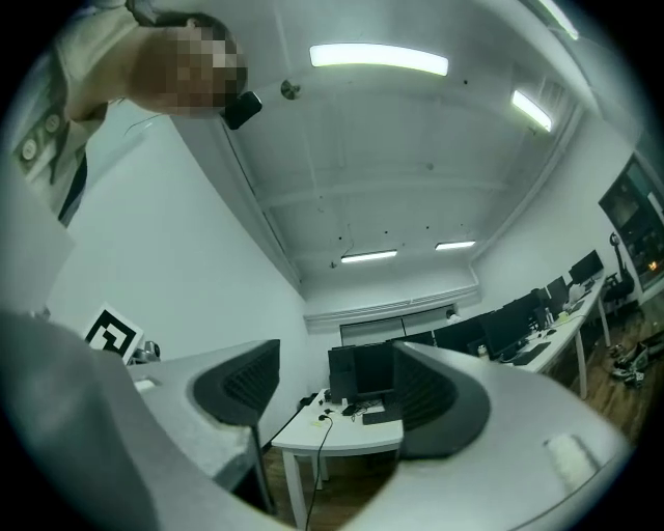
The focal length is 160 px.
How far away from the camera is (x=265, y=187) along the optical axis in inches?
90.71

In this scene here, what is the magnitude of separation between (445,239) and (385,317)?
2.707m

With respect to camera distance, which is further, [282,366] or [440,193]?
[440,193]

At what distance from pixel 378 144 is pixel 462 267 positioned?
429.3 cm

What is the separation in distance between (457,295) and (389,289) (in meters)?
2.027

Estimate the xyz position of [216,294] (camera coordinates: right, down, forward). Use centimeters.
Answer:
(-93.3, 23.1, 109.3)

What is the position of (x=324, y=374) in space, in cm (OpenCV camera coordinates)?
(-18.5, 270.1, 341.2)

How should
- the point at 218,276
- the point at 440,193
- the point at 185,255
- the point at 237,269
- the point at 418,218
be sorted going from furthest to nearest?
the point at 418,218 > the point at 440,193 > the point at 237,269 > the point at 218,276 > the point at 185,255

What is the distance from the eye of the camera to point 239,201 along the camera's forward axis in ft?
6.545

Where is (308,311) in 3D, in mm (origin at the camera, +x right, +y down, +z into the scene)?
(-614, 1229, 4056)

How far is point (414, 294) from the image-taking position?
3.868 meters

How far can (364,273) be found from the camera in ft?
14.380

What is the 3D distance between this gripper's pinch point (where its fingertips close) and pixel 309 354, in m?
4.245

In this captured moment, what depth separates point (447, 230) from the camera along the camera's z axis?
3.427 m

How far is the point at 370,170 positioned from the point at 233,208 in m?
2.137

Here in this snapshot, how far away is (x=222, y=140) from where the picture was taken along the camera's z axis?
143.0cm

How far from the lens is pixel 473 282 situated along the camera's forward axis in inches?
144.78

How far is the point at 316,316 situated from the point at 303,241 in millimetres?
1933

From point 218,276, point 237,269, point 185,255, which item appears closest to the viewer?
point 185,255

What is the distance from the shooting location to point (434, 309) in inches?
156.91

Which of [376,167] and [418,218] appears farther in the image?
[418,218]

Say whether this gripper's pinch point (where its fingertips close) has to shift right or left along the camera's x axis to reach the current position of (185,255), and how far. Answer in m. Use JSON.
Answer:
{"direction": "left", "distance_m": 0.982}

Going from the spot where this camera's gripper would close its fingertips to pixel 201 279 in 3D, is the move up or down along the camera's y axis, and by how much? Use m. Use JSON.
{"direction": "down", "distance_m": 0.050}

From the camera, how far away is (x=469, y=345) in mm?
994

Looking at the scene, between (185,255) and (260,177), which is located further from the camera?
(260,177)

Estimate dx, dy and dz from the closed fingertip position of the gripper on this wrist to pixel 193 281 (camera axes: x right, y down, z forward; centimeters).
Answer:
(-94.6, 5.8, 76.7)

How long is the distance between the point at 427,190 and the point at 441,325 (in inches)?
140.24
